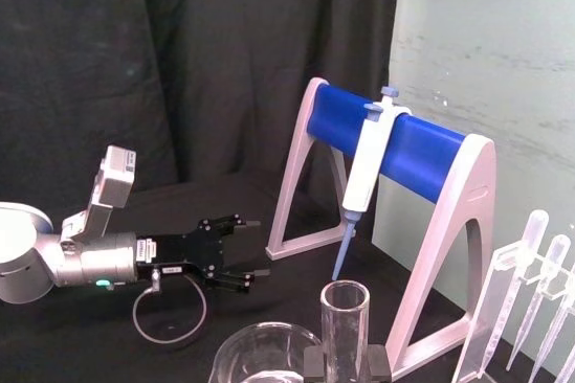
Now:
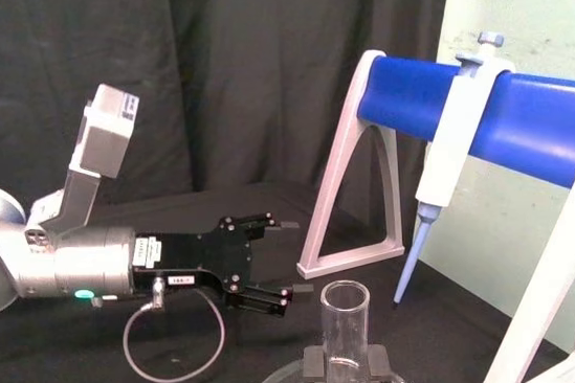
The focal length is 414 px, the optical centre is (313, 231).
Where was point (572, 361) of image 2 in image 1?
[463, 320]
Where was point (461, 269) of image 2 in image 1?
[416, 242]
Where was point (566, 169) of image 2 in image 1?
[434, 190]
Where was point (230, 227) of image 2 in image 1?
[207, 227]
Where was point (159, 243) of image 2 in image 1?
[154, 243]
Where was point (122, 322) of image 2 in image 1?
[130, 301]
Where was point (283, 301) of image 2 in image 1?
[246, 283]
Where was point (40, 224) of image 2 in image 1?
[70, 237]
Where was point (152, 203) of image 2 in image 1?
[143, 195]
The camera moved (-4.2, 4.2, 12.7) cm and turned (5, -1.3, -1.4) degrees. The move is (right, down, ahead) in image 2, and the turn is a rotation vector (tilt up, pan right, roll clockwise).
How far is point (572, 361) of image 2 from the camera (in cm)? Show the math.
In image 1: (463, 320)
Lens distortion: small
Corrected for the turn = (463, 320) rotated by (-5, 1.3, 1.4) degrees = (475, 363)
Parallax in x = 475 - 572 = -97 px
Pixels from centre = 475 - 313 = 162 px
Depth = (focal length × move right - pixels from centre × move ahead) / parallax = (414 × (-4.2) - 162 × 12.7) / (-97) = (-1738.8 - 2057.4) / (-97) = -3796.2 / (-97) = 39.1 cm
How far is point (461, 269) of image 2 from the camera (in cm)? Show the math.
In image 1: (416, 242)
Lens distortion: small
Corrected for the turn = (416, 242) rotated by (-5, 1.3, 1.4) degrees = (426, 281)
Parallax in x = 426 - 461 = -35 px
Pixels from centre = 426 - 313 = 113 px
Depth = (focal length × move right - pixels from centre × move ahead) / parallax = (414 × (-4.2) - 113 × 12.7) / (-35) = (-1738.8 - 1435.1) / (-35) = -3173.9 / (-35) = 90.7 cm
